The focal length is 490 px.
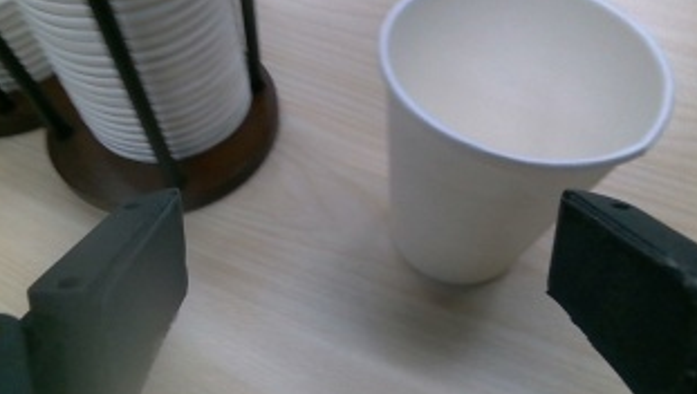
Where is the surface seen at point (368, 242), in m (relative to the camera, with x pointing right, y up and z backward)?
(0.008, -0.019, -0.199)

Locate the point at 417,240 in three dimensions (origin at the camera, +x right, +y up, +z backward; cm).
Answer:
(2.4, -1.5, -17.2)

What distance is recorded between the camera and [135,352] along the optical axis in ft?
0.245

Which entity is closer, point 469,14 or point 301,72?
point 469,14

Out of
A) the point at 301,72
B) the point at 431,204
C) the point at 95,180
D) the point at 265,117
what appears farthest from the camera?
the point at 301,72

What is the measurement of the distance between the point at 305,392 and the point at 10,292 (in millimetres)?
122

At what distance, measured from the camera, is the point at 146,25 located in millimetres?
152

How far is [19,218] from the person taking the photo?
0.201 meters

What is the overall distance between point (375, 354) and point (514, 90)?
104mm

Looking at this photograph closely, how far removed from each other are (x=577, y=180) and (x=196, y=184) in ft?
0.468

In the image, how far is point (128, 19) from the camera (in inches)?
5.83

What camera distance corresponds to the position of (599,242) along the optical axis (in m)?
0.086

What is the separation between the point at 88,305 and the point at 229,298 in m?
0.124

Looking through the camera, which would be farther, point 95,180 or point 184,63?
point 95,180

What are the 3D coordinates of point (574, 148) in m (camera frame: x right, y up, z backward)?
(0.073, 0.016, -0.160)

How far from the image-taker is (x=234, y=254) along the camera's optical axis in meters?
0.195

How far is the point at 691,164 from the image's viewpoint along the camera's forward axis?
226 mm

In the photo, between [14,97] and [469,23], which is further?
[14,97]

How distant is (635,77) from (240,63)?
0.469ft

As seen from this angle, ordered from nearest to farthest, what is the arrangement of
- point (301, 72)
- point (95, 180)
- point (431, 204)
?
point (431, 204)
point (95, 180)
point (301, 72)

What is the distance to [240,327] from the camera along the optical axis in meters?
0.178

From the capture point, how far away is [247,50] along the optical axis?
20.8cm

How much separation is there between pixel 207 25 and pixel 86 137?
8.5cm
